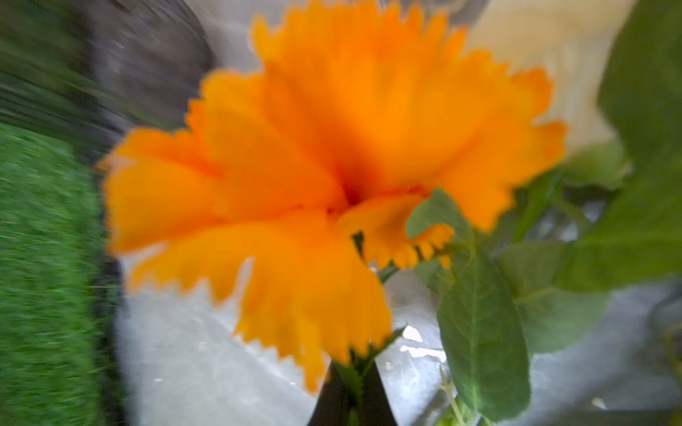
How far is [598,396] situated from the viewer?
105 mm

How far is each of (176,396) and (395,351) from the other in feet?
0.560

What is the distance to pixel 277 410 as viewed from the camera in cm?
15.2

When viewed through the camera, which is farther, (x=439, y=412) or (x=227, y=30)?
(x=227, y=30)

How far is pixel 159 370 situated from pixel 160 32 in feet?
0.692

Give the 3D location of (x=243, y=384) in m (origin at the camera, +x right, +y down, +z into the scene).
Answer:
(-0.070, 0.106, 0.159)

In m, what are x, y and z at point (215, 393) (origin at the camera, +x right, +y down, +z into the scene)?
(-0.093, 0.116, 0.166)

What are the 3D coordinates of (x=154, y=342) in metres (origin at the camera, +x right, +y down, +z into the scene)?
(-0.147, 0.091, 0.181)

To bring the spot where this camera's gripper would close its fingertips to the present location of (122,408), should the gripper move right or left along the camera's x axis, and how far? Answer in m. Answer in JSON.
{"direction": "left", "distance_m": 0.181}

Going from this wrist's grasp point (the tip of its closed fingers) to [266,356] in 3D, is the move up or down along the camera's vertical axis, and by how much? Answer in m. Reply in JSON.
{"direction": "down", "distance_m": 0.034}

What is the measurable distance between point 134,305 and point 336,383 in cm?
20.1

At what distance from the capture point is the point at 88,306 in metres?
0.179

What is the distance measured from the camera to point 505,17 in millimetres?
100

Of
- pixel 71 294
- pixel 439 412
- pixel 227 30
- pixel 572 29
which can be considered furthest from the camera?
pixel 71 294

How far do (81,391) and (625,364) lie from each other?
33.5 cm

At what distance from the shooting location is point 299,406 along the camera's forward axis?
14.8 centimetres

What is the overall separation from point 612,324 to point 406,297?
86mm

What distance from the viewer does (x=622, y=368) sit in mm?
102

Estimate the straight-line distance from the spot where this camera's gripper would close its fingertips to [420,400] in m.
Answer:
0.063

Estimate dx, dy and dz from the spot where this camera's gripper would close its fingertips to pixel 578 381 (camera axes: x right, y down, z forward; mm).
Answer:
(102, 19, 11)

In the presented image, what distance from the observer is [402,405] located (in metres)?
0.128

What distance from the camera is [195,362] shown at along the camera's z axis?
0.560 ft

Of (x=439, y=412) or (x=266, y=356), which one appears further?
(x=266, y=356)

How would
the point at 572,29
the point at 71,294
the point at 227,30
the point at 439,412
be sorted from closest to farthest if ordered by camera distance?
the point at 572,29 < the point at 439,412 < the point at 227,30 < the point at 71,294

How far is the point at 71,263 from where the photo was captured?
180mm

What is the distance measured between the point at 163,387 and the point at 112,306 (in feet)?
0.236

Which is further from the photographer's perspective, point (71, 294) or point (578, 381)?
point (71, 294)
